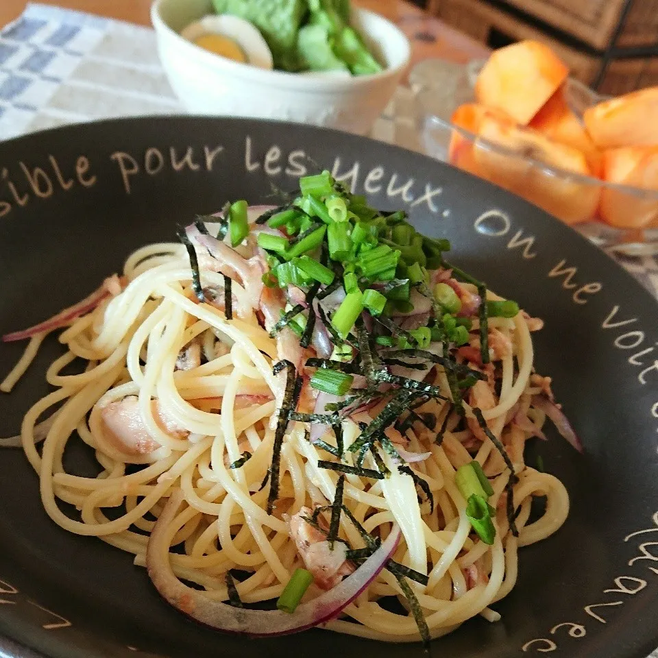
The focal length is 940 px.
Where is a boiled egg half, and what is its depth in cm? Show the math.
Position in the image: (230, 40)
Edges: (188, 25), (271, 55)
Size in the image = √((271 - 188)² + (55 - 25)²) = 88 px
True size ≈ 3.9 cm
Depth = focal length · true size / size in the image = 940 · 3.9 / 88 = 41.7 cm
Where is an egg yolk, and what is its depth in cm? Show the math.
Position in the image: (221, 46)
Edges: (197, 37), (246, 57)
Size in the image = √((246 - 197)² + (57 - 37)²) = 53 px
True size ≈ 2.3 cm
Depth = focal length · true size / size in the image = 940 · 2.3 / 53 = 40.8 cm
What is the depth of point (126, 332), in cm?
34.5
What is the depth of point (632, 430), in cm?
33.2
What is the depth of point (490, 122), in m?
0.420
